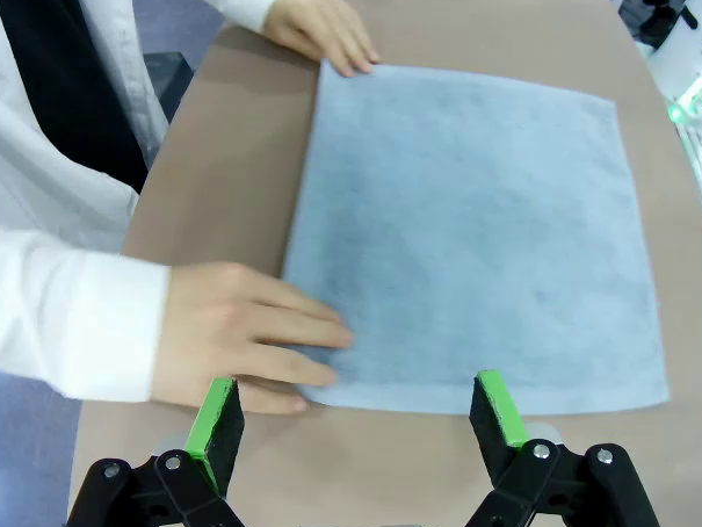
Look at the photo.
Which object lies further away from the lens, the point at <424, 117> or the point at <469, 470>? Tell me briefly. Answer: The point at <424, 117> is further away.
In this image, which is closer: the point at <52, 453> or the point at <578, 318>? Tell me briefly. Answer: The point at <578, 318> is closer to the camera.
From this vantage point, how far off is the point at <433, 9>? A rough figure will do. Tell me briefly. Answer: That's 0.48 meters.
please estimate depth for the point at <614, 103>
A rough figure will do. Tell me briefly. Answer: 0.41 meters or so.
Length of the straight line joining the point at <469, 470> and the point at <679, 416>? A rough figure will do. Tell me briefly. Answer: Straight line: 0.20 meters.
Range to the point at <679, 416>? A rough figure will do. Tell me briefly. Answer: Approximately 0.27 meters.
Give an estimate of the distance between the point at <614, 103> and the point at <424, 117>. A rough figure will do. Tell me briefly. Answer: My estimate is 0.25 meters.
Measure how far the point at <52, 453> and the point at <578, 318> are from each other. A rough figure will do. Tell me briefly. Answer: 1.54 meters or so.
